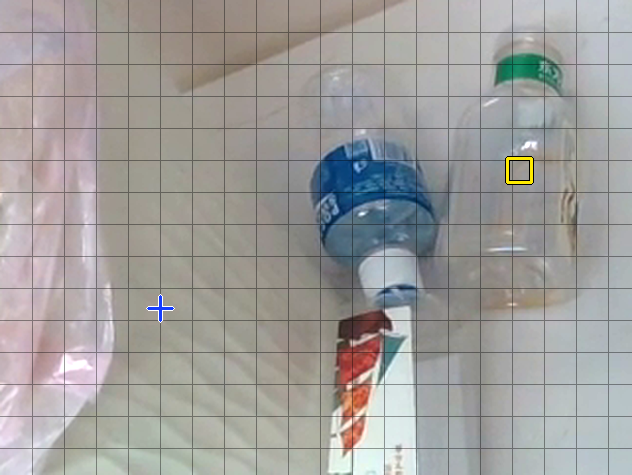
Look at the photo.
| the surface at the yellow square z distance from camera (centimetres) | 38.2 |
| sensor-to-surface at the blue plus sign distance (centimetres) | 26.2 |
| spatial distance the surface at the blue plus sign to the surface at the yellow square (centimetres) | 20.2 |
